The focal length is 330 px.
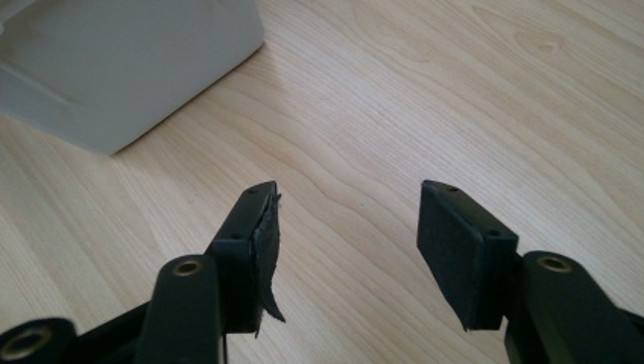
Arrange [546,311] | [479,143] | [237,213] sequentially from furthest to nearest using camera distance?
[479,143] → [237,213] → [546,311]

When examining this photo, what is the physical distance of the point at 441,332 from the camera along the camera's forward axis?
19.3 cm

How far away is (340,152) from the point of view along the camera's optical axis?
23.2 centimetres

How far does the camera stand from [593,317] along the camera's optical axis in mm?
53

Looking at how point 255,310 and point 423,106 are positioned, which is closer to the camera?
point 255,310

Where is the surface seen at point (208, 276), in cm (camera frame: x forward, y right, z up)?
(6.4, -2.2, -1.8)

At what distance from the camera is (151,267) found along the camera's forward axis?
222mm

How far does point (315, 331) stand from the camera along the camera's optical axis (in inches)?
7.89

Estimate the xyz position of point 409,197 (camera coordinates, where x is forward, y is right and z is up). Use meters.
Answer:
(0.218, 0.059, -0.010)

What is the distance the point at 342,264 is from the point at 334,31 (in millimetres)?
180

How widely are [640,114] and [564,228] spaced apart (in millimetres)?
97

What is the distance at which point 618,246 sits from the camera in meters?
0.197

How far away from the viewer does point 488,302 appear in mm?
74

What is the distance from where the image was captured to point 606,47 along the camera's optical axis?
23.4 centimetres

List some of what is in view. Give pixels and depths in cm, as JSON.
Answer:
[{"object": "box", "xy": [114, 69], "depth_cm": 19.0}]

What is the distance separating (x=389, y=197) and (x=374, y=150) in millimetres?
35

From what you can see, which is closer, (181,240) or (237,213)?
(237,213)

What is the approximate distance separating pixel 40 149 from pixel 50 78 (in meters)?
0.120
